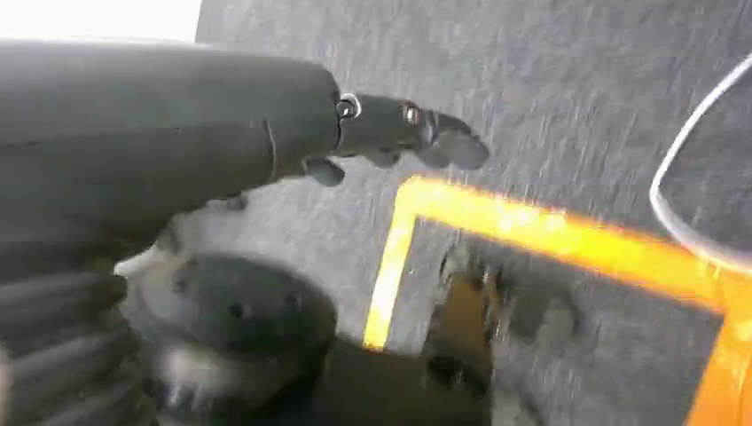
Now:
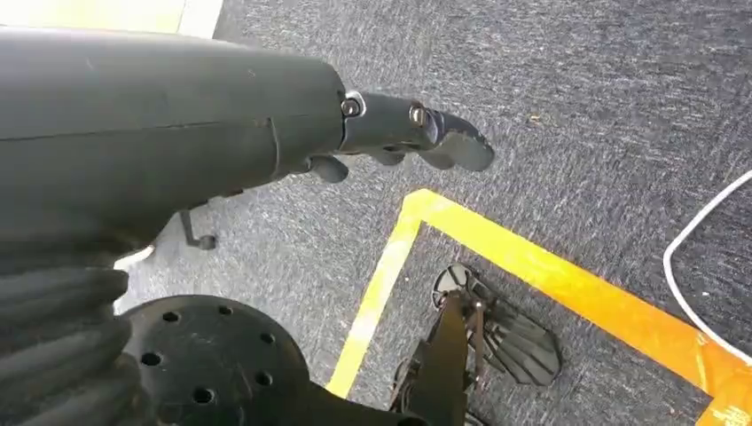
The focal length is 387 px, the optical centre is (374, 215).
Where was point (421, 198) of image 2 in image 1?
[413, 190]
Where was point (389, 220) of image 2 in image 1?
[385, 221]
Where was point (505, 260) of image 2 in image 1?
[503, 231]
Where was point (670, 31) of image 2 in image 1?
out of view
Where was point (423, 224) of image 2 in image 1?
[418, 217]
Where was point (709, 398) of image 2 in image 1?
[722, 315]
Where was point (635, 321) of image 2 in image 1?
[638, 260]
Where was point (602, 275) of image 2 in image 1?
[598, 222]
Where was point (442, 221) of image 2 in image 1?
[436, 210]
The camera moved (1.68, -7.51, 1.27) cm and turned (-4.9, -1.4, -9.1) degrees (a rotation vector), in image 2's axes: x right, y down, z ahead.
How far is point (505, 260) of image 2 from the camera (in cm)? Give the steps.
In image 1: (503, 231)
Lens distortion: small
With the camera's turn undone = (503, 231) rotated by (4.9, 1.4, 9.1) degrees = (512, 219)
Shift in y = 219 − 260 = -41 px
Pixels from centre = 219 − 215 = 4 px
Depth = (focal length × move down − pixels from centre × move ahead) / shift = (387 × (-7.51) − 4 × 1.27) / (-41) = (-2906.37 − 5.08) / (-41) = -2911.45 / (-41) = 71.0 cm
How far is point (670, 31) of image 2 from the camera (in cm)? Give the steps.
In image 1: out of view, so can't triangulate
Estimated depth ≈ 58.1 cm
